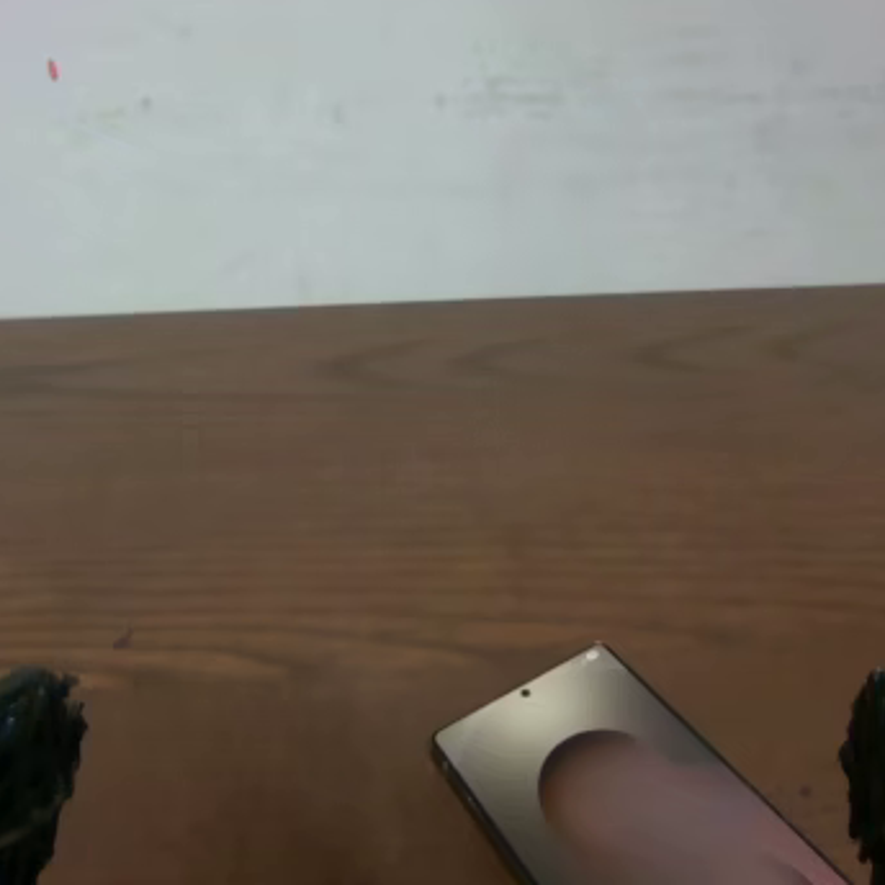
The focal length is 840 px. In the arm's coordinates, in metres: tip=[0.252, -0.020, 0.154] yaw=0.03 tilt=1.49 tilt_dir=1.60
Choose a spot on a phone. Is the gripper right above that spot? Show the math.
Phone: pixel (631, 783)
Going straight down, the gripper lands: below the picture
Error right in the picture ≈ 0.051 m
Error up in the picture ≈ 0.103 m
Picture right, in the arm's axes = (cos(yaw), sin(yaw)) = (cos(0.03), sin(0.03)) = (1.000, 0.030)
Picture up, in the arm's axes = (-sin(yaw), cos(yaw)) = (-0.030, 1.000)
Move = error right × picture right + error up × picture up = 0.051 × (1.000, 0.030) + 0.103 × (-0.030, 1.000) = (0.048, 0.105) m
Goal = tip + move = (0.252, -0.020) + (0.048, 0.105) = (0.300, 0.085) m
Length of the move = √(0.048² + 0.105²) = 0.115 m
Lined up (within 0.02 m)? 0.115 ≥ 0.02, so no
